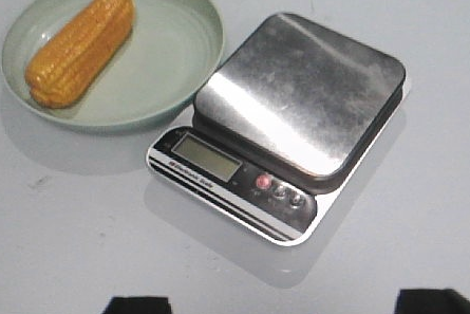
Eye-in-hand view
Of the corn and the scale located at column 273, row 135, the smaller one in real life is the corn.
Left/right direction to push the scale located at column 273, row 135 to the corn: left.
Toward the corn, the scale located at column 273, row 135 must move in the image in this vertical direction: up.
